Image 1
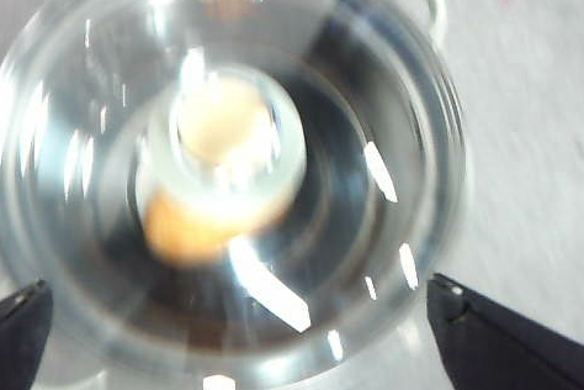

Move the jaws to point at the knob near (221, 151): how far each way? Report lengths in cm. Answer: Left: 0.8 cm and up: 0.3 cm.
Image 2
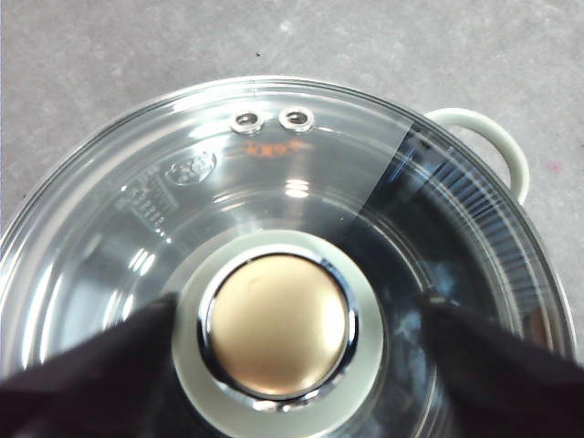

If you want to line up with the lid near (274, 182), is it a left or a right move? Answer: Left.
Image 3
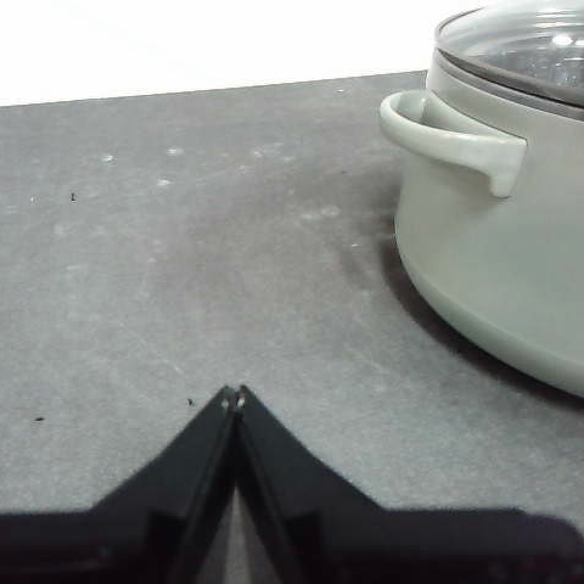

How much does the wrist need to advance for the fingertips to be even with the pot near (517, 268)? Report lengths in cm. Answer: ~11.0 cm.
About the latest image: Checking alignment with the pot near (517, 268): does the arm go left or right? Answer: Right.
